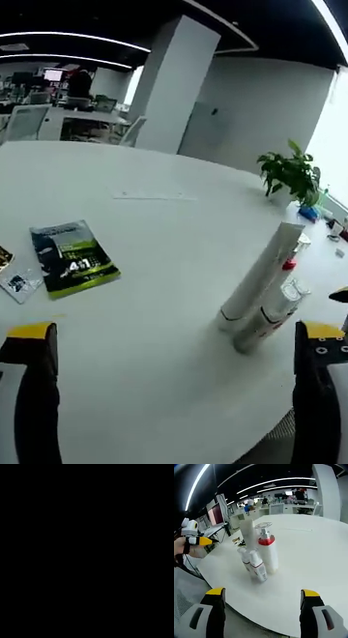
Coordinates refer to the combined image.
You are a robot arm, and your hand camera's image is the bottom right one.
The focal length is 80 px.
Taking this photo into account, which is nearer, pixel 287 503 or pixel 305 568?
pixel 305 568

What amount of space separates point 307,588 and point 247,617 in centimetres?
19.5

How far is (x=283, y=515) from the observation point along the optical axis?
36.85 inches

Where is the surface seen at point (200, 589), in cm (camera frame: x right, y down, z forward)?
(-24.5, 15.3, 20.8)

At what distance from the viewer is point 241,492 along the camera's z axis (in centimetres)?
441.7

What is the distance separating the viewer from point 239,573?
293 mm

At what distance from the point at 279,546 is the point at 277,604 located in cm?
28.2

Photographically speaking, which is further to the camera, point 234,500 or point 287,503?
point 234,500

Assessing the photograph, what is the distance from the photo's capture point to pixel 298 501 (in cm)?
264.6

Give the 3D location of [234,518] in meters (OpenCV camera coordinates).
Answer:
(-1.329, -1.665, 3.443)

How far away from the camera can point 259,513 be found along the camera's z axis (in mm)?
2465

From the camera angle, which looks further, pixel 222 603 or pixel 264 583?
pixel 264 583

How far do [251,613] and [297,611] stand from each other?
0.12 m

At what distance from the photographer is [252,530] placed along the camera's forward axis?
0.19 metres

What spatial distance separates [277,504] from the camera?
1.61 m

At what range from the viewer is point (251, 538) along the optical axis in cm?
20.7

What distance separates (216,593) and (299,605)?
199 millimetres
